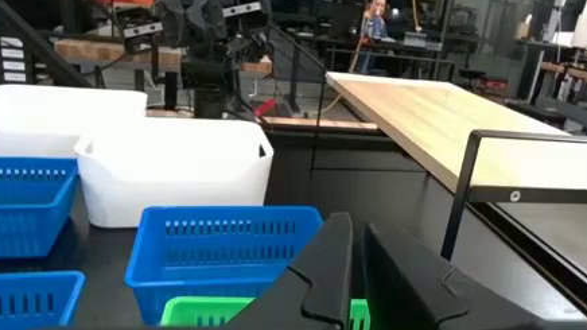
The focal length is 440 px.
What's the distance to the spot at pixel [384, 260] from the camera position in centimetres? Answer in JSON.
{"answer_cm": 8.4}
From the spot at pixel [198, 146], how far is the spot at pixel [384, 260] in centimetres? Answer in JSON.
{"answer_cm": 50.5}
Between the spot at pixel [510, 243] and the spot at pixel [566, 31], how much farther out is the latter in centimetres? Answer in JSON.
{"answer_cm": 357.7}
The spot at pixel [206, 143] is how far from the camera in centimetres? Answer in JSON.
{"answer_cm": 56.9}
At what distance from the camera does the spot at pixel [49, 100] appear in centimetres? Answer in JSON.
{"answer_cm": 66.8}
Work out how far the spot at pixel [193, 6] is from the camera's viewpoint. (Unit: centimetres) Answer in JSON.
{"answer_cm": 53.0}
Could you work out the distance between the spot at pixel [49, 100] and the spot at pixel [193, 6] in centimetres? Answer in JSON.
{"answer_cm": 29.1}
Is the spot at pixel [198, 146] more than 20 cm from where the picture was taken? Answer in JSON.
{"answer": true}
